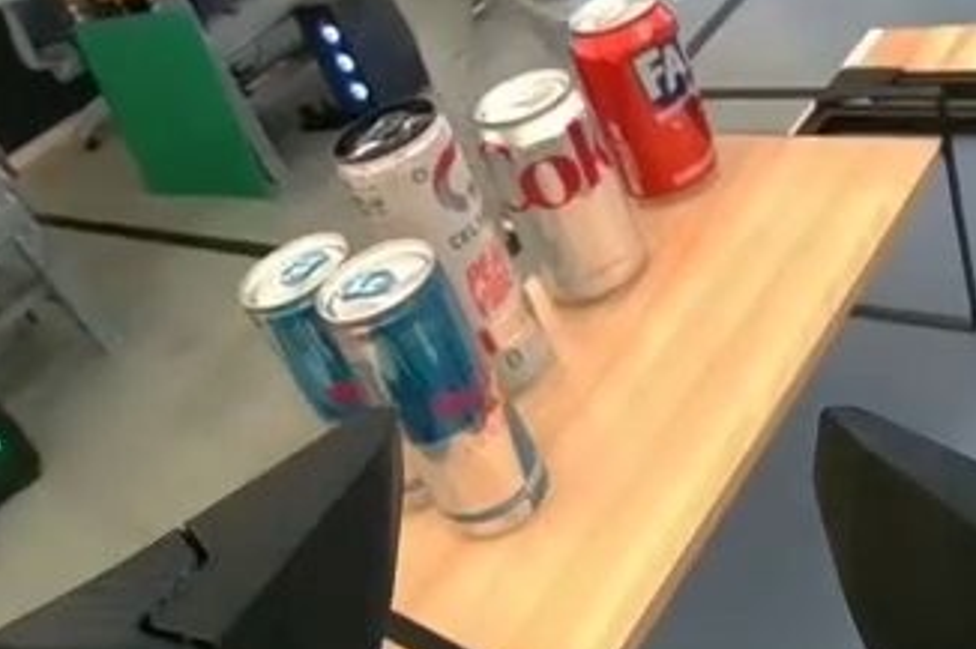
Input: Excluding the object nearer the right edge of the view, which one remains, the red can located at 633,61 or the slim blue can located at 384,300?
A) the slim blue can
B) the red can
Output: A
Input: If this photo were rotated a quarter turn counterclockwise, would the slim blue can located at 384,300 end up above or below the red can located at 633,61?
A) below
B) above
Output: A
